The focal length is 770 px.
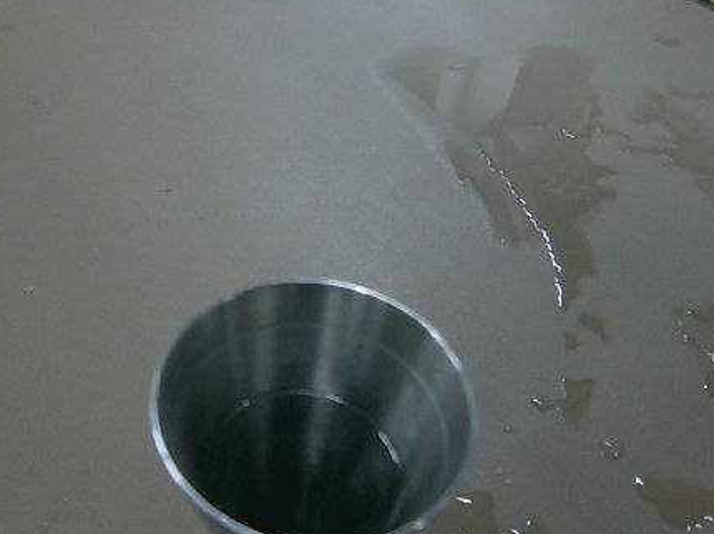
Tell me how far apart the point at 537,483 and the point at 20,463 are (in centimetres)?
15.7

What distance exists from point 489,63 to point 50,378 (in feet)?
1.004

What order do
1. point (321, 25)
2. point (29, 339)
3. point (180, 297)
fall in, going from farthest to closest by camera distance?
point (321, 25)
point (180, 297)
point (29, 339)

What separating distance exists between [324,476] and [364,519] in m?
0.010

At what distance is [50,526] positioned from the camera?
8.38 inches

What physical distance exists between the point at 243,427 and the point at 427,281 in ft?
0.583

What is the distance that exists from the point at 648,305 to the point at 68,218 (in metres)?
0.233

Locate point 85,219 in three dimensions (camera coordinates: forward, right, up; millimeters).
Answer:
(303, -109, 19)

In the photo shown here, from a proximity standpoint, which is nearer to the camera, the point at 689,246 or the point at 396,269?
the point at 396,269

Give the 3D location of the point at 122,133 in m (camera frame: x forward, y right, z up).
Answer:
(0.349, -0.109, 0.062)

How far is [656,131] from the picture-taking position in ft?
1.359

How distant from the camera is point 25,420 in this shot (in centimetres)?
23.5

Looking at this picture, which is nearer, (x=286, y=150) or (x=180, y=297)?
(x=180, y=297)

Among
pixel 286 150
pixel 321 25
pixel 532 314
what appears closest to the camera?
pixel 532 314

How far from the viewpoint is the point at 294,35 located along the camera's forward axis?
0.440 metres

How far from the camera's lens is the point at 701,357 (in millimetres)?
299

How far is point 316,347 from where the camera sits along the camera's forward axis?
0.438 feet

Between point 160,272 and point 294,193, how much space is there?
0.074m

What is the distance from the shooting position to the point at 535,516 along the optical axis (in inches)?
9.42

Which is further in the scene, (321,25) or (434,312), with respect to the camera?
(321,25)

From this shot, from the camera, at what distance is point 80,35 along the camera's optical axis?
16.05 inches

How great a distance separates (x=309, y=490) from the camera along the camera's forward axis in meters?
0.144

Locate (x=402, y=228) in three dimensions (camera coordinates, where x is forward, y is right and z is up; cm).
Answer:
(32.8, 1.9, 1.7)
